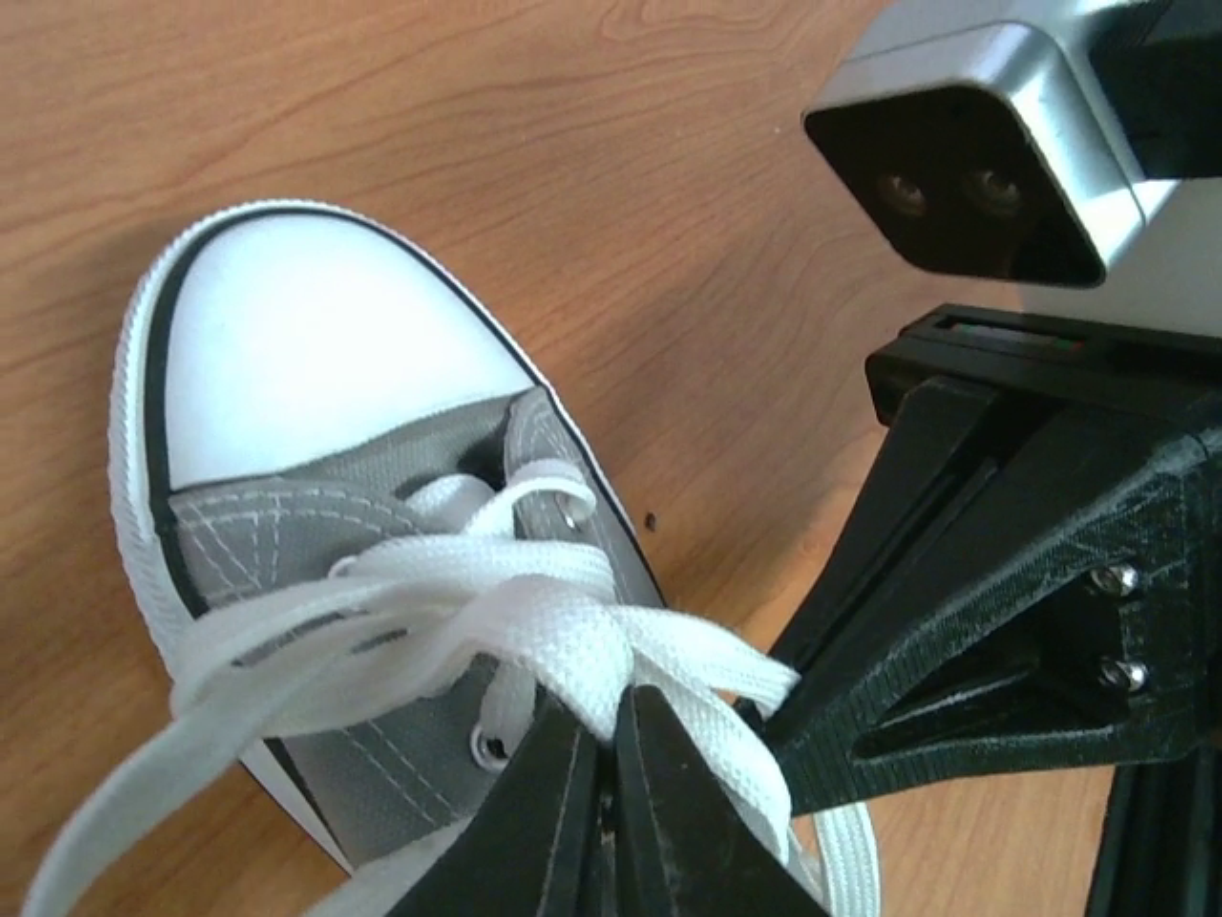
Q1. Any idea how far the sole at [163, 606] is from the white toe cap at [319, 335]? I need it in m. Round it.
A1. approximately 0.05 m

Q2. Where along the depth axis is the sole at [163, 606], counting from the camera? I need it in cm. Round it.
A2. approximately 11 cm

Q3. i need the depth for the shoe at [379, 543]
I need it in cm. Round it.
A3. approximately 11 cm

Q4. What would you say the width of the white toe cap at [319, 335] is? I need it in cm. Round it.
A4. approximately 5 cm

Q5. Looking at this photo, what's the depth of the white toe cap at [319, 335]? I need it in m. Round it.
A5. approximately 0.13 m

